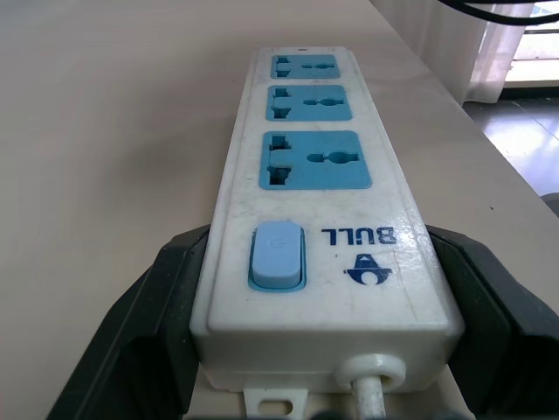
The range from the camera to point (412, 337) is 6.8cm.
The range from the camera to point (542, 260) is 11.5cm.
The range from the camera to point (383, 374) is 7.3cm.
